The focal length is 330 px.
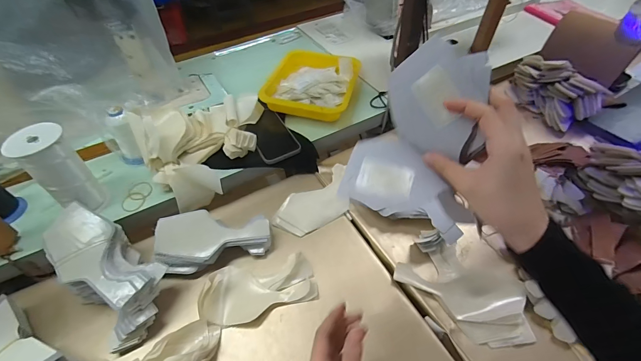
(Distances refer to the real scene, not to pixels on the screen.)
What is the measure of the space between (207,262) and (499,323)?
0.434m

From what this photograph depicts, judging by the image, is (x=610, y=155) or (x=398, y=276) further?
(x=610, y=155)

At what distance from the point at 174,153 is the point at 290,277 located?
328mm

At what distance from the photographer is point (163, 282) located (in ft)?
1.680

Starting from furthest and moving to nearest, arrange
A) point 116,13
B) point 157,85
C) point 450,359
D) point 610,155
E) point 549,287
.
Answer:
point 157,85, point 116,13, point 610,155, point 450,359, point 549,287

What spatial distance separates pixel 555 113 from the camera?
71.4 cm

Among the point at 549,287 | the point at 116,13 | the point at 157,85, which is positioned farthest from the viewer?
the point at 157,85

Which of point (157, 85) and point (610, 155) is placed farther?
point (157, 85)

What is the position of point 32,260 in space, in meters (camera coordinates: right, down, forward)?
(-0.477, 0.132, 0.538)

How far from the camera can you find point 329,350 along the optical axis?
1.113 ft

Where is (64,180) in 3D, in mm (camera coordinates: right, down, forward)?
(-418, 0, 531)

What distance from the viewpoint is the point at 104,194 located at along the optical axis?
591 millimetres

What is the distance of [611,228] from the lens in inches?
19.81

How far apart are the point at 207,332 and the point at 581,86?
2.806 feet

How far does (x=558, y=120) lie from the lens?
70.8cm

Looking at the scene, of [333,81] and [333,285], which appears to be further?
[333,81]

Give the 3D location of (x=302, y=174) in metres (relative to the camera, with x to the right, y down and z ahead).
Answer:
(-0.037, -0.012, 0.658)

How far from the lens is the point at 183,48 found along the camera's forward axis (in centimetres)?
227.4

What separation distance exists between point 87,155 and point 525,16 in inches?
49.76

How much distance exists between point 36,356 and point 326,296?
38.3cm

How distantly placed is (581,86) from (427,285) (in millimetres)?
561

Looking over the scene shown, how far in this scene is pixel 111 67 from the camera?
2.292 feet

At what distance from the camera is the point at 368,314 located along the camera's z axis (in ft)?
1.586
